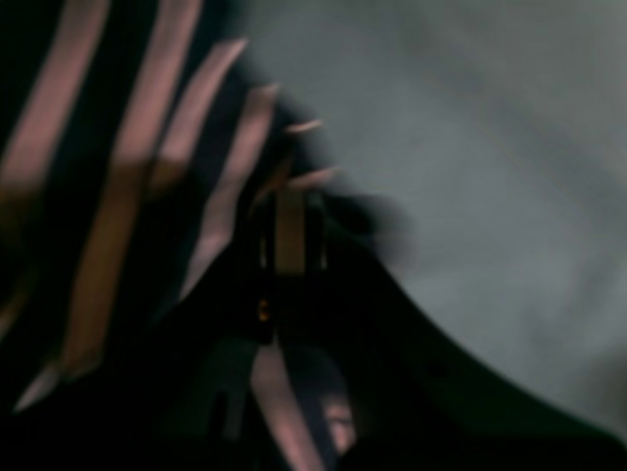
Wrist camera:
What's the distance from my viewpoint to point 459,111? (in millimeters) About 196 mm.
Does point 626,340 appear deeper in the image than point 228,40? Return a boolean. True
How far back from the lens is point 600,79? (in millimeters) About 212 mm.
